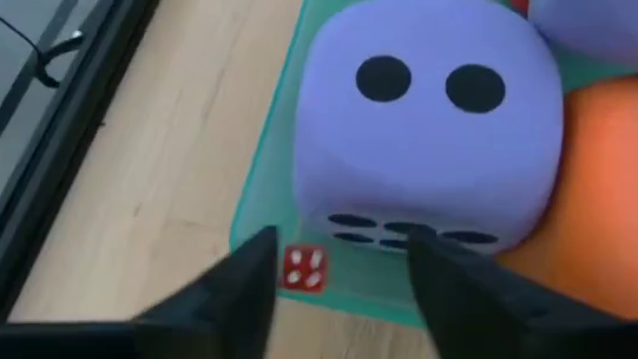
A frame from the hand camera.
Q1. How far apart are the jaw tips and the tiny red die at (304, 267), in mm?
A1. I estimate 21 millimetres.

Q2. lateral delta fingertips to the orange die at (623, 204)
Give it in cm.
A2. Close to 6.4 centimetres right.

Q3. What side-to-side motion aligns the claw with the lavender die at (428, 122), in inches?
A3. I'd say 0.8 inches right.

